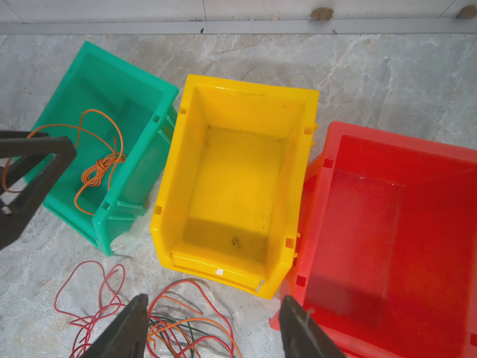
From the wrist cam's viewpoint, getting the tool on the red bin at <398, 155> means going up.
From the wrist cam's viewpoint, getting the tool on the yellow bin at <244, 102> means going up.
Lining my fingers up with the yellow bin at <244, 102> takes a sideways move of 3 cm right.
Relative to the jaws, the side-to-side position of the red bin at <398, 155> is 16 cm right.
The fingertips would come level with the yellow bin at <244, 102> after a forward move of 15 cm.
The along-axis distance from the fingertips to the red bin at <398, 155> works out to 10 cm.
